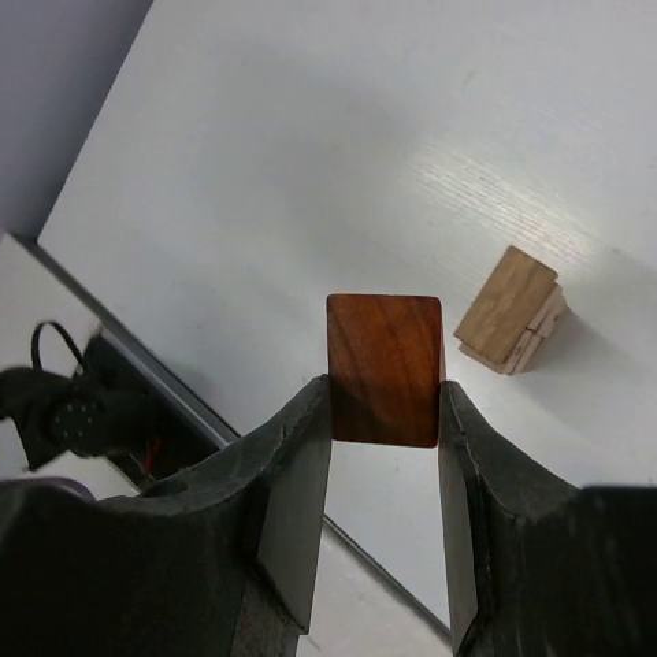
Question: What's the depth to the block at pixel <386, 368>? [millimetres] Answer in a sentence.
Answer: The block at pixel <386, 368> sits about 140 millimeters away.

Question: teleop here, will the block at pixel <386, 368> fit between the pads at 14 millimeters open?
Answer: no

